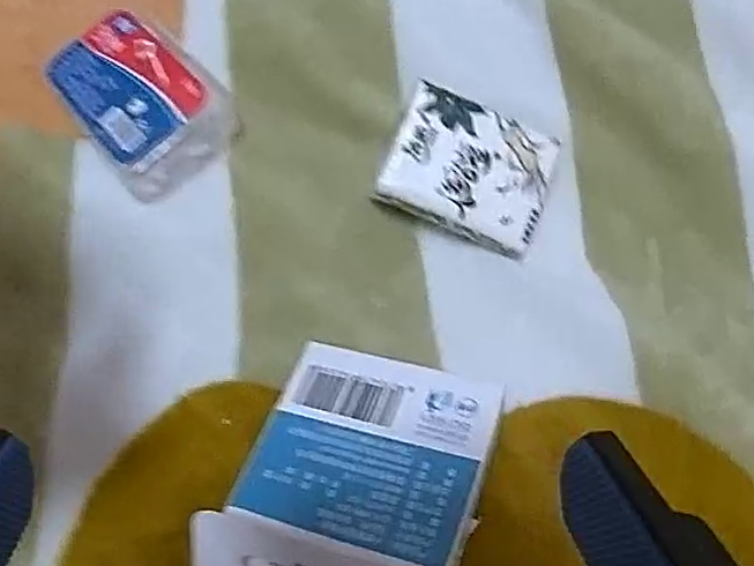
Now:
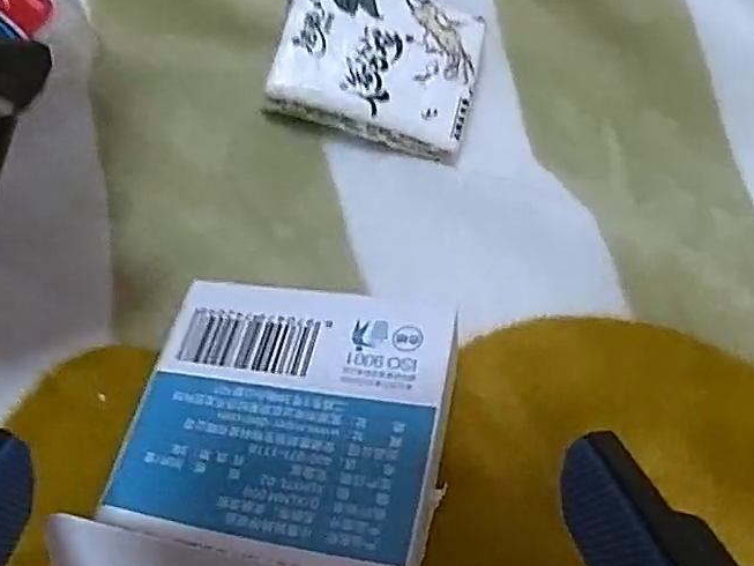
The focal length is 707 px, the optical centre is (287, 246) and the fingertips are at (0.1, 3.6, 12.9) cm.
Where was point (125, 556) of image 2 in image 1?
[245, 543]
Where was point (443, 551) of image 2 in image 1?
[474, 564]
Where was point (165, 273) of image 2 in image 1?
[283, 326]
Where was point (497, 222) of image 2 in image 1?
[548, 315]
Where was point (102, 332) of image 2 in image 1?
[230, 369]
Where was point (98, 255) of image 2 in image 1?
[230, 305]
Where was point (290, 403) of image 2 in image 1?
[376, 445]
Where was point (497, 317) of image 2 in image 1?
[535, 393]
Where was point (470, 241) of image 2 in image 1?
[525, 330]
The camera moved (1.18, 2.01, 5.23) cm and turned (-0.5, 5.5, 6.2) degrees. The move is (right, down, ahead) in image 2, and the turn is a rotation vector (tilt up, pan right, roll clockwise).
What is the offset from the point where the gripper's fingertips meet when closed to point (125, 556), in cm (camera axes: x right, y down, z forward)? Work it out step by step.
Same point in image 1: (245, 543)
Lens distortion: too large to triangulate
Estimated depth ≈ 12.0 cm
Right of the camera ≈ -3.0 cm
Down from the camera ≈ 5.8 cm
Offset = (right, down, depth) - fingertips = (-3.0, 5.8, 12.0) - (0.1, 3.6, 12.9) = (-3.1, 2.2, -0.9) cm
Is that point where the fingertips would close? no
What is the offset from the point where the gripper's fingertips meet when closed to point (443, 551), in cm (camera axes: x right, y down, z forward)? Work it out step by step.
Same point in image 1: (474, 564)
Lens distortion: too large to triangulate
Estimated depth ≈ 13.9 cm
Right of the camera ≈ 3.4 cm
Down from the camera ≈ 6.5 cm
Offset = (right, down, depth) - fingertips = (3.4, 6.5, 13.9) - (0.1, 3.6, 12.9) = (3.3, 2.9, 1.0) cm
Is that point where the fingertips would close? no
